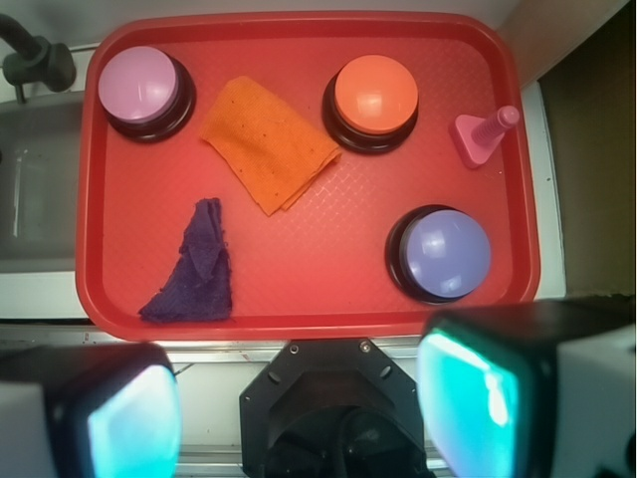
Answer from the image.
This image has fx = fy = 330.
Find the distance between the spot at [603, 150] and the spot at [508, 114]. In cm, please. 10.4
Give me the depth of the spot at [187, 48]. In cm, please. 30.7
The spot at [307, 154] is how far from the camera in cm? 27.4
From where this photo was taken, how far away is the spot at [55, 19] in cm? 28.6
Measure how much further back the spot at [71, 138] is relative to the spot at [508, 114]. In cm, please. 5.0
